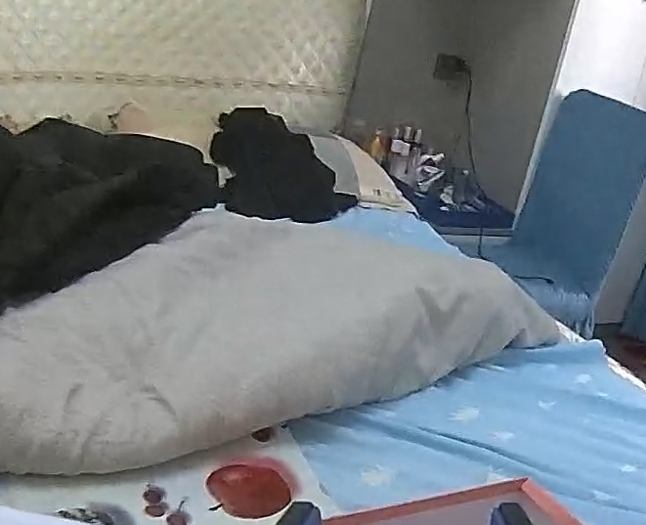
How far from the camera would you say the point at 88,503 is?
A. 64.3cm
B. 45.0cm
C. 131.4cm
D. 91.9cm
A. 64.3cm
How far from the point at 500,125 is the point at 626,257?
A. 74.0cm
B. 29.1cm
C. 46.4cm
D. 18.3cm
A. 74.0cm
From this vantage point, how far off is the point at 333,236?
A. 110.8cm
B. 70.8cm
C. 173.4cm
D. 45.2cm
A. 110.8cm
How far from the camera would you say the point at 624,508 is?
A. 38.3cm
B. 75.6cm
B. 75.6cm
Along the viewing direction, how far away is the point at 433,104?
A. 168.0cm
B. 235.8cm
B. 235.8cm
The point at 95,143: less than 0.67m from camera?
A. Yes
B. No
B. No
